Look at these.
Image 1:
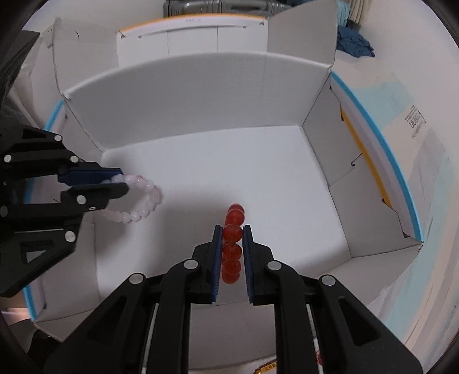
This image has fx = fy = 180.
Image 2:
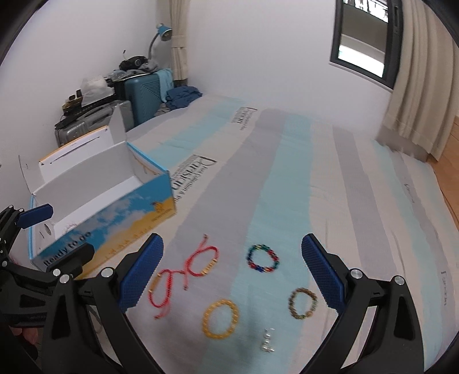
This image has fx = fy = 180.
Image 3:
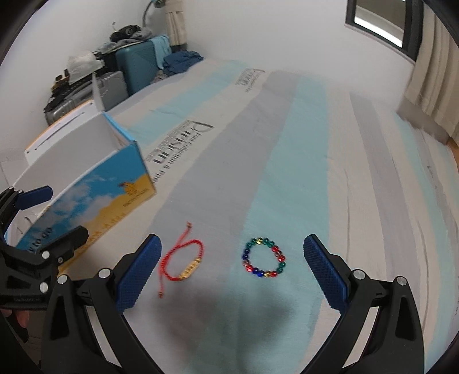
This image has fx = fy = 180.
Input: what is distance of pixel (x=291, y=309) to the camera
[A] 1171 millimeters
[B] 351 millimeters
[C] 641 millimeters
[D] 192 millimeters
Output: D
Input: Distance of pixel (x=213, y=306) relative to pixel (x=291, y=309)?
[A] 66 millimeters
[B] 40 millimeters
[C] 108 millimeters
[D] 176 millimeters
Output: C
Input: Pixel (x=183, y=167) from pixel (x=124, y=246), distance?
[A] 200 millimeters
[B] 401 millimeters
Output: A
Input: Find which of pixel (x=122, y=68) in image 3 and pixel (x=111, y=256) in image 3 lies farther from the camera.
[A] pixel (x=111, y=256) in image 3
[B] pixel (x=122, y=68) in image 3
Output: B
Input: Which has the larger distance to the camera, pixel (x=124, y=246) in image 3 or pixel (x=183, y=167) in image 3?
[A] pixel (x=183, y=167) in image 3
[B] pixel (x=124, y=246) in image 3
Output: A
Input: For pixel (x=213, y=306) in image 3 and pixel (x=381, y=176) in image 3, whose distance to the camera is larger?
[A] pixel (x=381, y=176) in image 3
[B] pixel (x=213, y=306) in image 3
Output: A
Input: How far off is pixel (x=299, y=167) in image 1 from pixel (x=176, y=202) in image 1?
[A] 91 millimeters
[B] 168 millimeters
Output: B
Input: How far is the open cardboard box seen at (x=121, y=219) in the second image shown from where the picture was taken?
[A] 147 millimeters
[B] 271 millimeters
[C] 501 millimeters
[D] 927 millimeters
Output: B
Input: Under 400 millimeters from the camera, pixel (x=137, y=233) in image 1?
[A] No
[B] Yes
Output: B
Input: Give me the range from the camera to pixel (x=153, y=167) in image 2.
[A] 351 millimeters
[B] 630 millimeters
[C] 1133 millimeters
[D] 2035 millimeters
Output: A
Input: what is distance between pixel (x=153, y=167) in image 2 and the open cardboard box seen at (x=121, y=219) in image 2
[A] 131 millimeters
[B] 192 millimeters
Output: A
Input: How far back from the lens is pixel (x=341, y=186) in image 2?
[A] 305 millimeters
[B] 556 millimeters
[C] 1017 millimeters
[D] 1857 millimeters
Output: B
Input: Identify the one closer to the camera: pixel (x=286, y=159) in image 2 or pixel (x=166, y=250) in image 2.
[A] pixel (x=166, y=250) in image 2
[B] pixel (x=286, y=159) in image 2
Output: A
